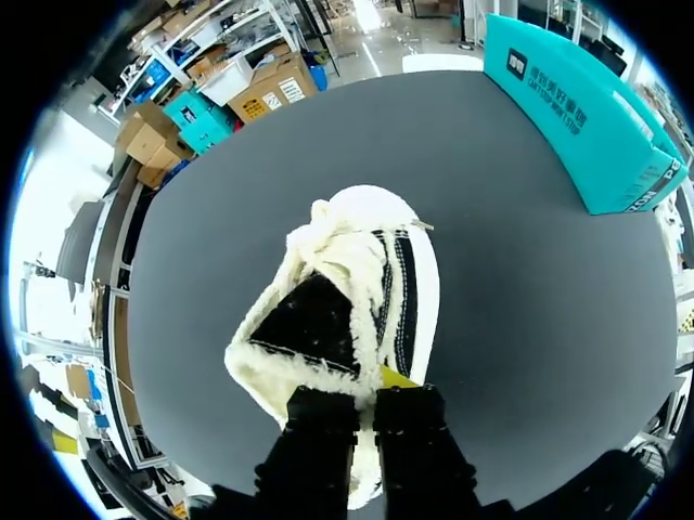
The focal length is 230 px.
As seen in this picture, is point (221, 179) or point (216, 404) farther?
point (221, 179)

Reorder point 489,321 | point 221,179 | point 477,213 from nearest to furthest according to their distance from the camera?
point 489,321 < point 477,213 < point 221,179

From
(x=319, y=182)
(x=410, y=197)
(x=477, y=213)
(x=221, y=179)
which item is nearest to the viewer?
(x=477, y=213)

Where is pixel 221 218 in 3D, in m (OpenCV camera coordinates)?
(-0.216, -0.090, 0.294)

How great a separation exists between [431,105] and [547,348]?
1.124 feet

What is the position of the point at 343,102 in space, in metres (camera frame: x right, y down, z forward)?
(-0.032, -0.292, 0.299)

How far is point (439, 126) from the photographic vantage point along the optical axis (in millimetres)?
241

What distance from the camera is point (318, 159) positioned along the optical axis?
27.1 cm

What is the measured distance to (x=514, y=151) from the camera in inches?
8.16

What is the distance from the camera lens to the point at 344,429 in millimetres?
64

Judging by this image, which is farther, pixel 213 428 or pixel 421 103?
pixel 421 103

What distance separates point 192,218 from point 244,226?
0.541 ft

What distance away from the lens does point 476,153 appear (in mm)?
219

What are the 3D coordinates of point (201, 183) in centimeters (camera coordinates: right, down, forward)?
(-32.5, -18.8, 34.6)

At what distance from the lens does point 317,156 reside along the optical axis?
0.27 meters

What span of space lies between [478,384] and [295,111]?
1.594ft

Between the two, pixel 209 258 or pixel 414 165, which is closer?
pixel 414 165

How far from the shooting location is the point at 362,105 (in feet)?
0.93

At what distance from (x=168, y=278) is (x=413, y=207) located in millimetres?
423

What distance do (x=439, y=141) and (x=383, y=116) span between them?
96mm

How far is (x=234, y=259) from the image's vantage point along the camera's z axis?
0.27 metres

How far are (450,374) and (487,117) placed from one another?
332 millimetres

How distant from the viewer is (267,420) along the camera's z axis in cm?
20.3
